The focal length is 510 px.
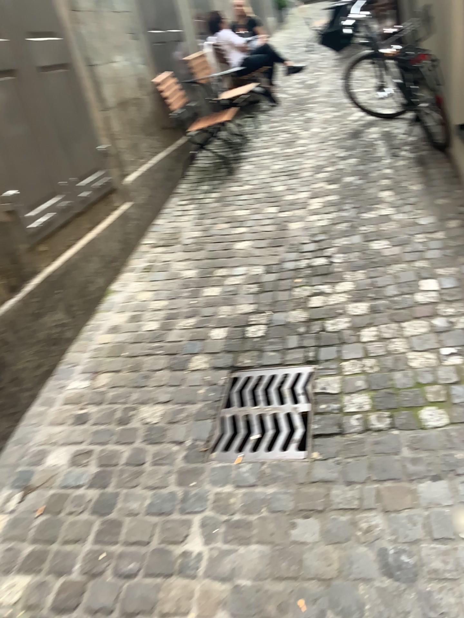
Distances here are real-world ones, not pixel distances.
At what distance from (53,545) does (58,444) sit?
478 millimetres

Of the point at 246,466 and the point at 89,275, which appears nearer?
the point at 246,466

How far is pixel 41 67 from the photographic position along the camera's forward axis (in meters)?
2.70

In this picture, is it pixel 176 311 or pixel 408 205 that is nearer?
pixel 176 311

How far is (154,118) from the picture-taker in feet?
14.0

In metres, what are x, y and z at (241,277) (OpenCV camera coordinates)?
(0.06, -0.14, 3.01)

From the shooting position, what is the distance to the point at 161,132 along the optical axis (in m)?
4.40

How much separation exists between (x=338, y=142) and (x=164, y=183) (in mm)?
1683

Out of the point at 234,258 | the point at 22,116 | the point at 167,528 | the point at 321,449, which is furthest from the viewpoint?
the point at 234,258

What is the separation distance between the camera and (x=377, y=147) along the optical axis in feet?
14.4

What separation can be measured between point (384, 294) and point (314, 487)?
3.76 feet

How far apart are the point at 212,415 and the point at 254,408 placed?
0.56 ft

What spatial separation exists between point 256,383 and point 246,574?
857mm

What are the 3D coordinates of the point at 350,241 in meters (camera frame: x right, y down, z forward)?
(0.71, -0.36, 3.07)

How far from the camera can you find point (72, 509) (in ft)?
5.95

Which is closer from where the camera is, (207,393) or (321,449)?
(321,449)

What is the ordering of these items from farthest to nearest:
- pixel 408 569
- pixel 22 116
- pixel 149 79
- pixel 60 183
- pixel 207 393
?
1. pixel 149 79
2. pixel 60 183
3. pixel 22 116
4. pixel 207 393
5. pixel 408 569

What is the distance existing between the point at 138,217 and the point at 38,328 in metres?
1.45

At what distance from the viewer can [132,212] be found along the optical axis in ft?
11.7

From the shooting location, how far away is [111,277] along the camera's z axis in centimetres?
317

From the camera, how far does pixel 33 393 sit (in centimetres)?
235

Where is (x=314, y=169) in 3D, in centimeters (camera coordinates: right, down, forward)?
(70, -112, 430)

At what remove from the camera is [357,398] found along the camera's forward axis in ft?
6.46
